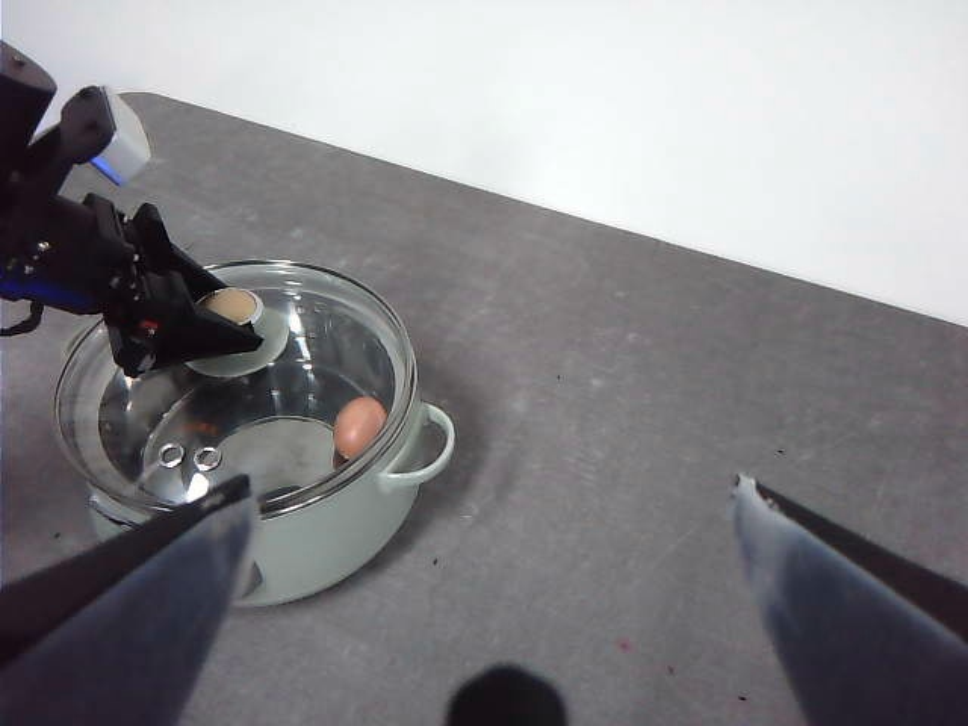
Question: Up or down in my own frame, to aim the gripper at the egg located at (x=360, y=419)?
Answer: down

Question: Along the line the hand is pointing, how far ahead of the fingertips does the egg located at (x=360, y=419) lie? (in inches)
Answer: 14.6 inches

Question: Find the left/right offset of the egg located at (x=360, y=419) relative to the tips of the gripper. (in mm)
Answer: 106 millimeters left

